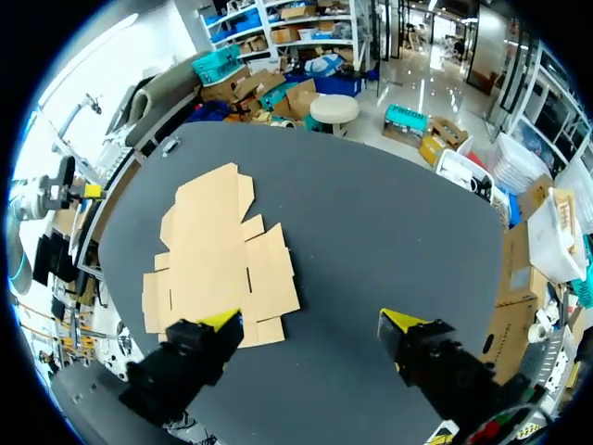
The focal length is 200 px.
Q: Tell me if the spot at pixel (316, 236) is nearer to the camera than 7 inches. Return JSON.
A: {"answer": false}
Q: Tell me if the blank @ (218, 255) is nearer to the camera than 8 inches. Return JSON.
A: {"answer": false}
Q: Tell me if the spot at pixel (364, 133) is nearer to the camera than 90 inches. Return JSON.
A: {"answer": true}
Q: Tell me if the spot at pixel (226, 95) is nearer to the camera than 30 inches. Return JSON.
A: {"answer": false}
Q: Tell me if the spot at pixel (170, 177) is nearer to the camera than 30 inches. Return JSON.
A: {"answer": true}
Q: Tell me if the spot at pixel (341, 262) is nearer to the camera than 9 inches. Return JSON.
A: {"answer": false}
